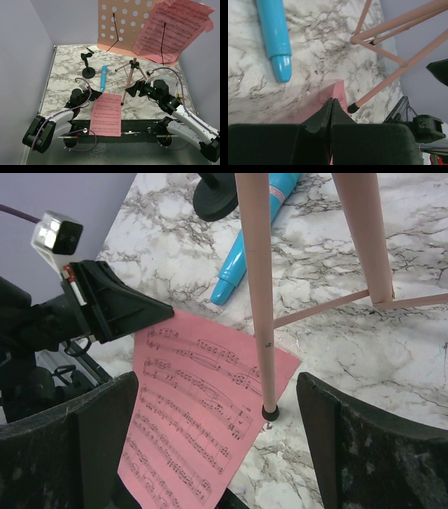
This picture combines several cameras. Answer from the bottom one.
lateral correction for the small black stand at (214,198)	Left
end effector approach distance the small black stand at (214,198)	0.400 m
